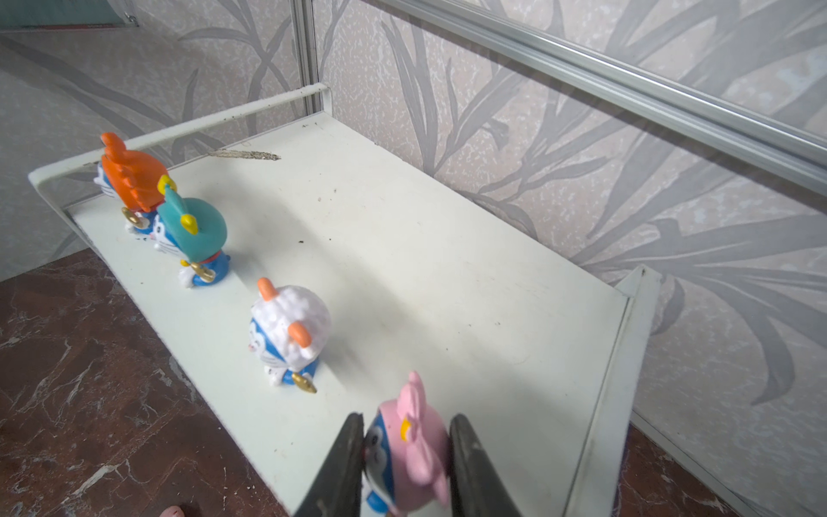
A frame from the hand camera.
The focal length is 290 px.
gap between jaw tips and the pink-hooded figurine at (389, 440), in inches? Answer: 0.6 inches, roughly.
